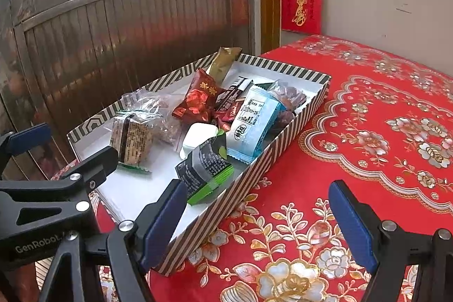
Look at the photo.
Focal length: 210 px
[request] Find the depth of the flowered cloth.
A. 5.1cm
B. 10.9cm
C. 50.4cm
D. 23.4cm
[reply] D
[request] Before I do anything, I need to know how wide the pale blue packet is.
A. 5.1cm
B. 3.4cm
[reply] B
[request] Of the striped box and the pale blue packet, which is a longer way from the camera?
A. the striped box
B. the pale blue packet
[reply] B
